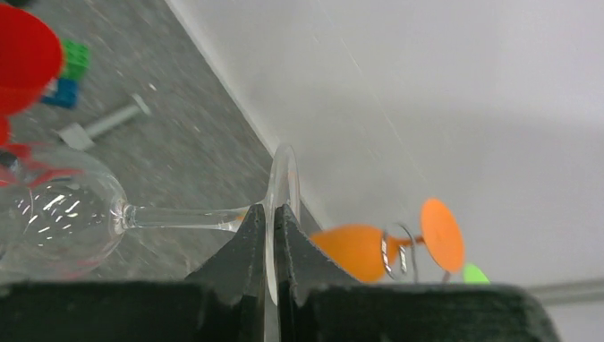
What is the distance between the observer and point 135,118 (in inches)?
22.08

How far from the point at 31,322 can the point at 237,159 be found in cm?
67.6

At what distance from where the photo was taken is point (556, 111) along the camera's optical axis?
578 millimetres

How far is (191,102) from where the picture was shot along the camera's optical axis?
25.89 inches

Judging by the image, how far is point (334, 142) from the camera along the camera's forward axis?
0.74 meters

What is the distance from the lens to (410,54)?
614mm

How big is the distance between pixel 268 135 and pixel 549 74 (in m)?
0.47

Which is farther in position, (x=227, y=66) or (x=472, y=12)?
(x=227, y=66)

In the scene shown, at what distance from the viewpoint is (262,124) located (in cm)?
77.2

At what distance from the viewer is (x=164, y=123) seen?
1.965 ft

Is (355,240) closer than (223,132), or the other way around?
(355,240)

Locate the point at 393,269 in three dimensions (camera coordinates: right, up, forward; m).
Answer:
(0.102, -0.112, 0.445)

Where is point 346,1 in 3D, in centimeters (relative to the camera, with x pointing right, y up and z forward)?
(6.9, 26.6, 60.9)

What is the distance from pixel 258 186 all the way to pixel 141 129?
0.24 metres

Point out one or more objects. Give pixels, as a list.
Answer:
- clear wine glass (68, 216)

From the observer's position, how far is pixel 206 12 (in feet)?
2.31

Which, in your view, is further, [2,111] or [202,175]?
[202,175]

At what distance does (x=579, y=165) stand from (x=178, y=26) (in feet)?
2.29
